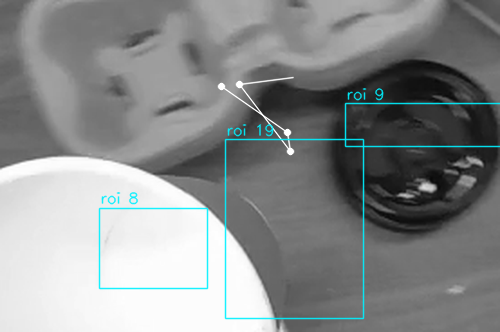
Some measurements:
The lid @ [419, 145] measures 3.7 inches across.
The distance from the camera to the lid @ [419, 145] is 15.2 inches.
